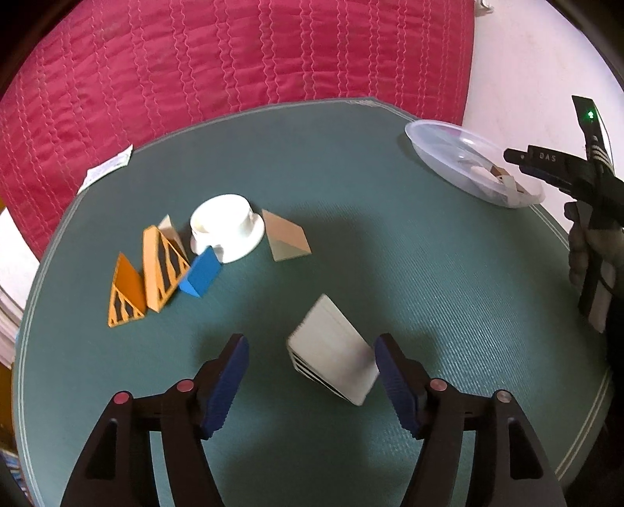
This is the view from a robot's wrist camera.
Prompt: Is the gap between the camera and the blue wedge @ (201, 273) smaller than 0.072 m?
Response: no

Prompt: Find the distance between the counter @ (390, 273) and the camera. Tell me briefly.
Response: The counter @ (390, 273) lies at roughly 0.164 m from the camera.

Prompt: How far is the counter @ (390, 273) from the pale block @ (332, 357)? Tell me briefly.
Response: A string stretched from the counter @ (390, 273) to the pale block @ (332, 357) would measure 0.084 m.

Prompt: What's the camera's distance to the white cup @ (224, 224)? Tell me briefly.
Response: The depth of the white cup @ (224, 224) is 0.167 m.

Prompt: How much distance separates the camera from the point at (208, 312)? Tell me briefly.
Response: The point at (208, 312) has a depth from the camera of 0.148 m.

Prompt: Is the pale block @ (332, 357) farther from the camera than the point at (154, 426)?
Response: yes

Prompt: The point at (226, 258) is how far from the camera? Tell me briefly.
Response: The point at (226, 258) lies at roughly 0.171 m from the camera.

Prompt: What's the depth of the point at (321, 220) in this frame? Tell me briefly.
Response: The camera is separated from the point at (321, 220) by 0.199 m.

